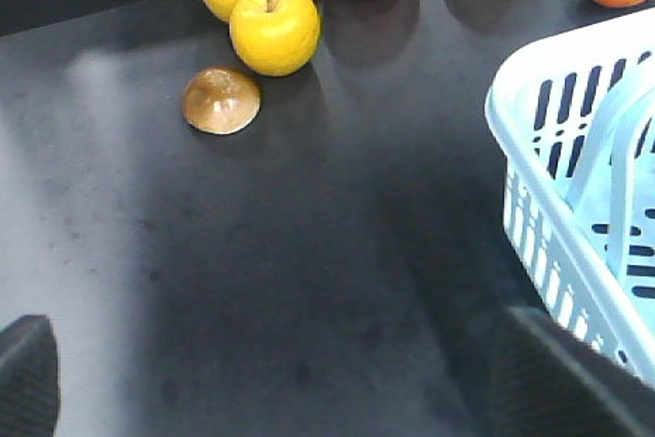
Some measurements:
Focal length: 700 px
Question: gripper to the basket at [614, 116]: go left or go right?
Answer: right

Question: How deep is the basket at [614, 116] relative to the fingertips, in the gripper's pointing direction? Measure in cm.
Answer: 18.6

